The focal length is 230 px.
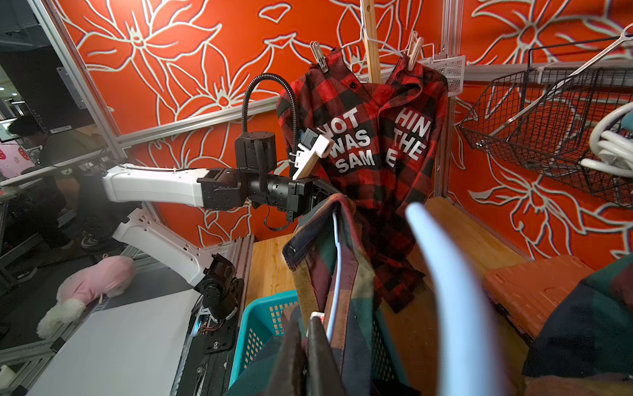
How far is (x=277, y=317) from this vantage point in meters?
0.500

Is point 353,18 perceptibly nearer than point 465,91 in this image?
Yes

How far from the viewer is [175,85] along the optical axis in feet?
2.149

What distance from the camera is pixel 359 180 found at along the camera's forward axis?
593 mm

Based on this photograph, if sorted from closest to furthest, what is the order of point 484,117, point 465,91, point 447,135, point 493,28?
1. point 493,28
2. point 484,117
3. point 465,91
4. point 447,135

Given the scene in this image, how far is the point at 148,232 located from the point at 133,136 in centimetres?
36.7

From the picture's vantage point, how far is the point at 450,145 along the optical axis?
2.730ft

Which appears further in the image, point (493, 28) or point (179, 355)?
point (493, 28)

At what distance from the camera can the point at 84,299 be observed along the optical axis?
68.4cm

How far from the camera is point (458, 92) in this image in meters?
0.626

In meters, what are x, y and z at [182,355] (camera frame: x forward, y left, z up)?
(0.531, 0.312, -0.340)

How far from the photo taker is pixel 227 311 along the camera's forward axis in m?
0.581

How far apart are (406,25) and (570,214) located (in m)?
0.589

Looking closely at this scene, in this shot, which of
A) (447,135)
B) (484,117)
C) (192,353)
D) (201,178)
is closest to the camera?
(201,178)

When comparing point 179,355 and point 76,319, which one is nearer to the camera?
point 179,355

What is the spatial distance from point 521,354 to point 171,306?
816mm

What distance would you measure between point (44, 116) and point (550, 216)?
1.367m

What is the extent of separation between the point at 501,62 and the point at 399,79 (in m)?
0.288

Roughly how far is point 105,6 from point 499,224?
1184 millimetres

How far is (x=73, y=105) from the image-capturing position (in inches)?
27.58

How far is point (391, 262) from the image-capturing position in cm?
59.4

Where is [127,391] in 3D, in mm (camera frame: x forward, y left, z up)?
(483, 404, -385)

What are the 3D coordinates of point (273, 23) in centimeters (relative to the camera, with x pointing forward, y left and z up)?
(63.3, 11.8, 44.3)
